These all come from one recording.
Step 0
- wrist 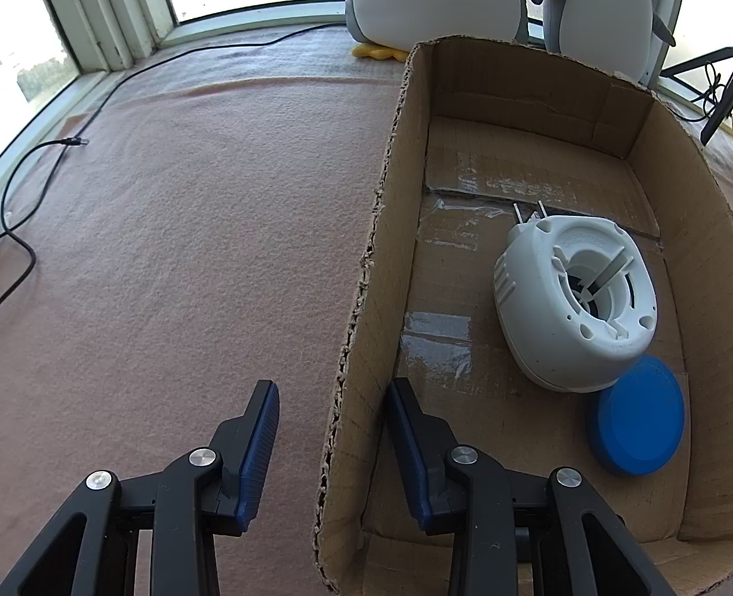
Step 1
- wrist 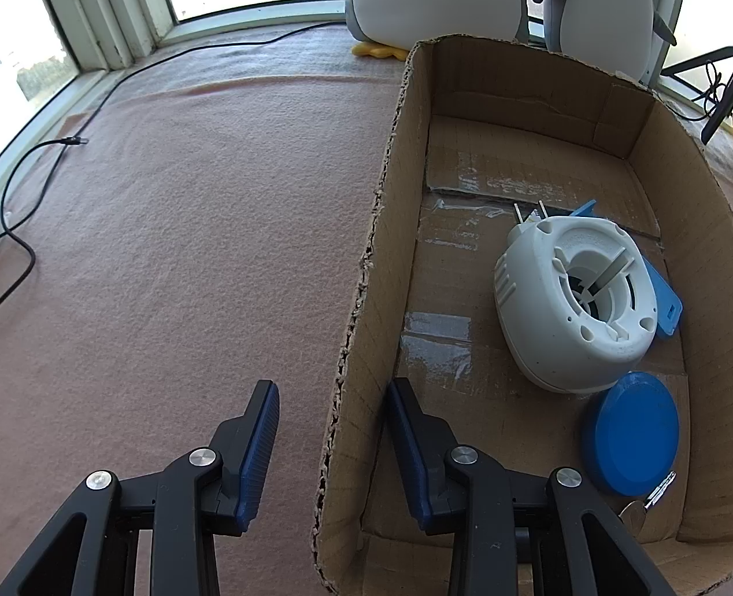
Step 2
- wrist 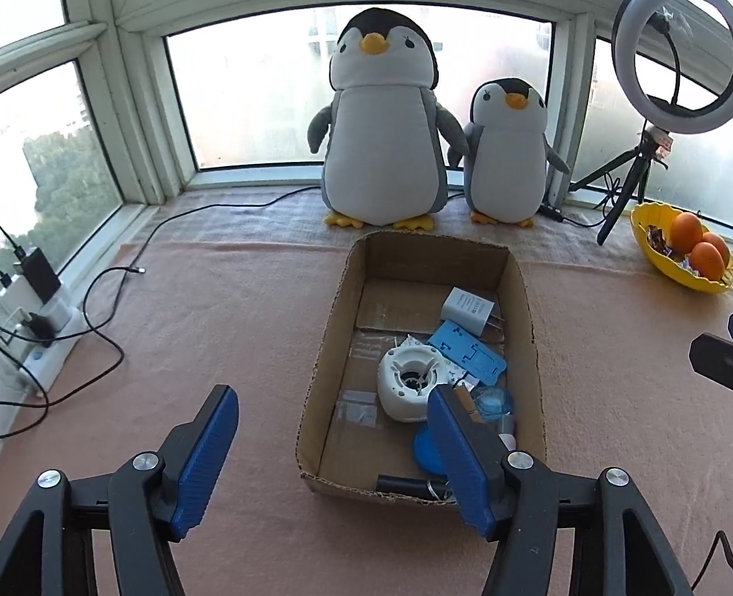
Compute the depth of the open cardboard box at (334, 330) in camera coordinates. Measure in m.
0.305 m.
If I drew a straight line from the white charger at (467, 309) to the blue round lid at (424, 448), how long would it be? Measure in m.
0.144 m.
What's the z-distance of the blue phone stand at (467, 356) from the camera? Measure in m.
0.326 m.
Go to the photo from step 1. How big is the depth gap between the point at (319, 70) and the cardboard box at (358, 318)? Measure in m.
0.189 m.
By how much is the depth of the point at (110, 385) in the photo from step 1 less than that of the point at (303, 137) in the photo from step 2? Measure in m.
0.433 m.
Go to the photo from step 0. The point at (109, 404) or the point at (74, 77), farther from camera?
The point at (74, 77).
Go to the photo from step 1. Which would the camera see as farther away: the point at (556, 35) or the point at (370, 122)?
The point at (556, 35).
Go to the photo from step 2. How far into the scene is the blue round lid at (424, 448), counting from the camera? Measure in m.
0.258 m.
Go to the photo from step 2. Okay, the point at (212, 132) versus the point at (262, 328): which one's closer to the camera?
The point at (262, 328).
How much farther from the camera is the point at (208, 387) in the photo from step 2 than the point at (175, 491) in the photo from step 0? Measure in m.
0.256 m.
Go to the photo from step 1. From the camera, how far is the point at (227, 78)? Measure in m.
0.279 m.
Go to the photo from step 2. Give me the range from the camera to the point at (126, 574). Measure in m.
0.037 m.
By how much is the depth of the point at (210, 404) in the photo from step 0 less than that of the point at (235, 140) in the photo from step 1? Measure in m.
0.084 m.
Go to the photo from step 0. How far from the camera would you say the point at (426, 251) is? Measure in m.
0.164 m.
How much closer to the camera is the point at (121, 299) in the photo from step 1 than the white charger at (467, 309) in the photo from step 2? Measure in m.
0.183 m.
